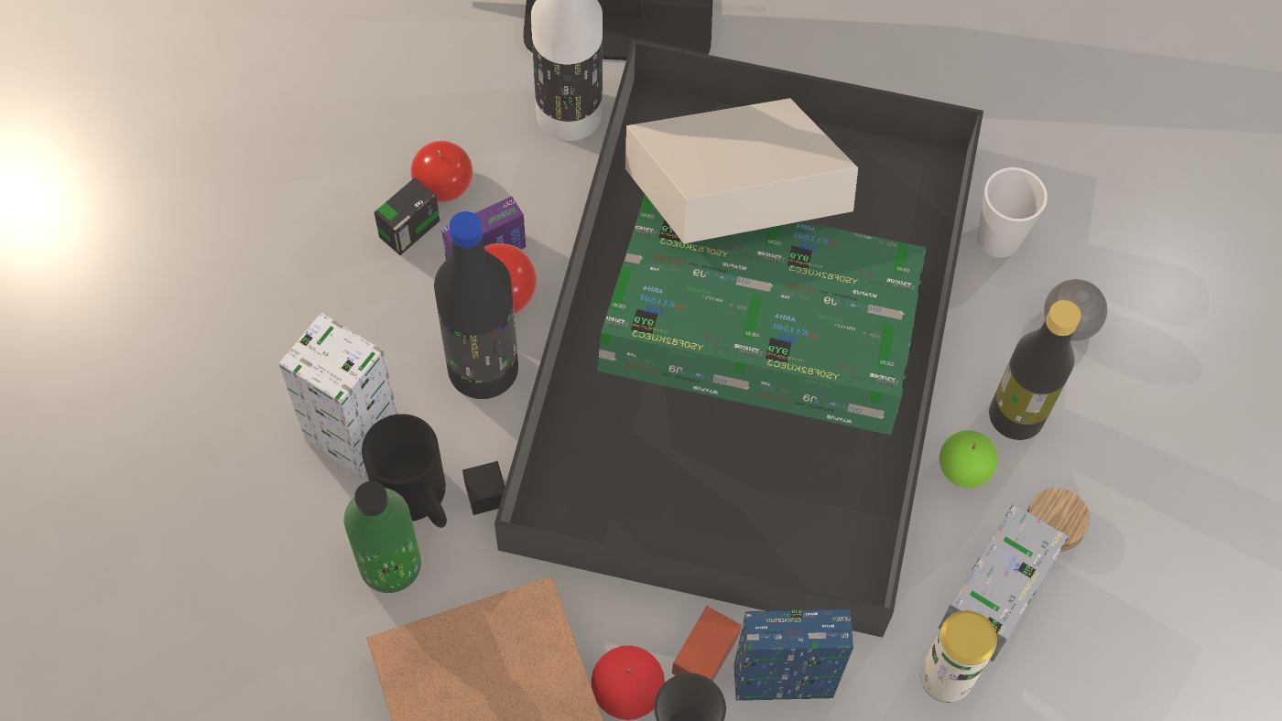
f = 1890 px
Kindly provide the distance between the block at pixel 707,645 and the mug at pixel 405,459. (Unit: cm) Number only.

38

depth of the surface at 469,518
(Unit: cm) Number only.

195

So how far away from us is the surface at 797,281 in this picture? (Unit: cm) Number only.

198

What's the z-distance of the bottle at pixel 382,538 from the camera? (Unit: cm) Number only.

179

What depth does the camera see the mug at pixel 405,459 at? (Unit: cm) Number only.

197

